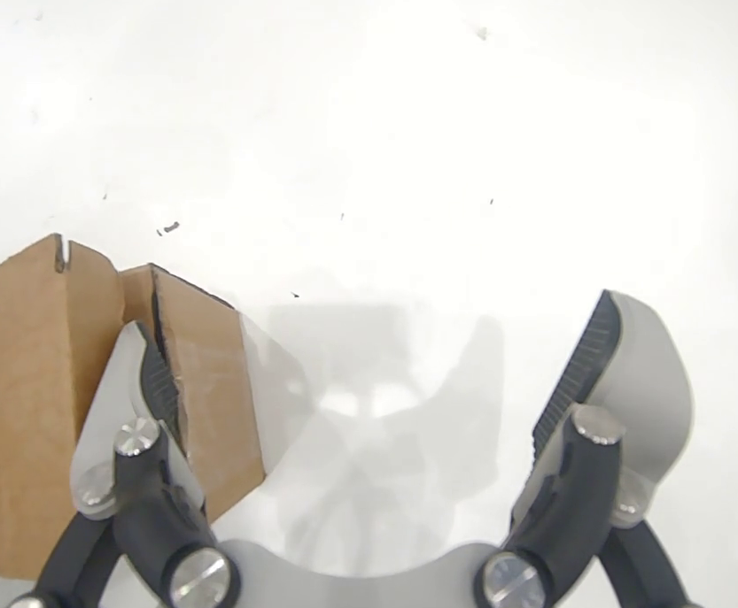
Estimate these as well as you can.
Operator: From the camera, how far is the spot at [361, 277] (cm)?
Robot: 21.3 cm
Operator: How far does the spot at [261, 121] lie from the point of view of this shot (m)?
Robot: 0.232 m
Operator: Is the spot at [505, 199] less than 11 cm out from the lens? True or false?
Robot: false
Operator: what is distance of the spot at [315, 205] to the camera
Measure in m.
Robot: 0.221 m
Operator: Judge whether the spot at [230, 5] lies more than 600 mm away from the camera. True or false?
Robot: false
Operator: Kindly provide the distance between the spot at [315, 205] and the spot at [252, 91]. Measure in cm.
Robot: 8.1 cm
